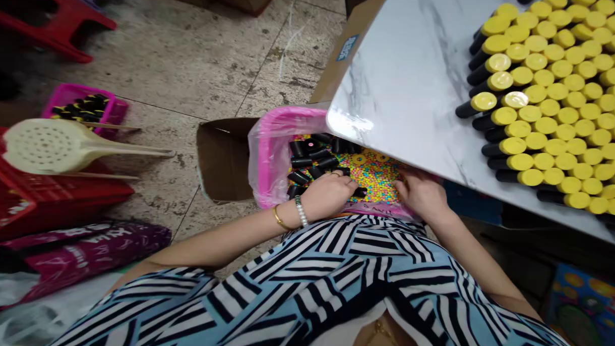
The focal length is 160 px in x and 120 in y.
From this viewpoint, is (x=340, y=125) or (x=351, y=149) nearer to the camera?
(x=340, y=125)

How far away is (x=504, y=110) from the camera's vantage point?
0.492ft

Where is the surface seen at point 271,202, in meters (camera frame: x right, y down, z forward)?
(-0.059, 0.069, 0.331)

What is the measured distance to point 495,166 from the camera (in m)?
0.188

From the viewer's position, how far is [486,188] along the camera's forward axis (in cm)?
19.7

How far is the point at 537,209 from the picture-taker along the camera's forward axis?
178 millimetres

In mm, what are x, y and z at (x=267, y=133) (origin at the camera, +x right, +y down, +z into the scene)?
(-60, -87, 296)

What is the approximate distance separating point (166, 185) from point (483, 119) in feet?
5.150

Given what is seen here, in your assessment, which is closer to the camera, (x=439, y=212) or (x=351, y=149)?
(x=439, y=212)

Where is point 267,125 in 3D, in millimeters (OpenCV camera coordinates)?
(-60, -103, 294)

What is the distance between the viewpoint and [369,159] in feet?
1.188

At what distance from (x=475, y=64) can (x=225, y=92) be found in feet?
4.008

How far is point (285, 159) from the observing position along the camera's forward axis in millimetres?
339

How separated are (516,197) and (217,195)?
35.15 inches

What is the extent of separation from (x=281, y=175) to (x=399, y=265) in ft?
0.850

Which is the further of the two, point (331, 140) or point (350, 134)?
point (331, 140)

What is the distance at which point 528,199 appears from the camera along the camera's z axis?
18.0 cm

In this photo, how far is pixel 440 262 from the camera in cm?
17.1

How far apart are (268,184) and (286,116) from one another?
158mm

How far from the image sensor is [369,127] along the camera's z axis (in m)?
0.236

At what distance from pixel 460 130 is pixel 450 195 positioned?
38.7 centimetres
